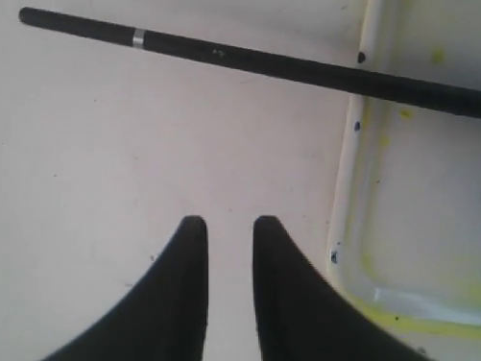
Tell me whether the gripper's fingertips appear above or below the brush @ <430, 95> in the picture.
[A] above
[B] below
[B]
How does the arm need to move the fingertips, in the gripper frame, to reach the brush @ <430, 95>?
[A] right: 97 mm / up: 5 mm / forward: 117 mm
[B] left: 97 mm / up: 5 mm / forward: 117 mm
[A]
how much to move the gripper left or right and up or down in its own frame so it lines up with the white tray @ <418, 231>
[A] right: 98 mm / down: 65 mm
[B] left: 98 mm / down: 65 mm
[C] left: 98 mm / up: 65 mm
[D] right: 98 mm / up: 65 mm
[A]
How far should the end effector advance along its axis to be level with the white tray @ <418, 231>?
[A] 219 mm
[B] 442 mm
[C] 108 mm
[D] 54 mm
[C]
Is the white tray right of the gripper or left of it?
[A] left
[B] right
[B]
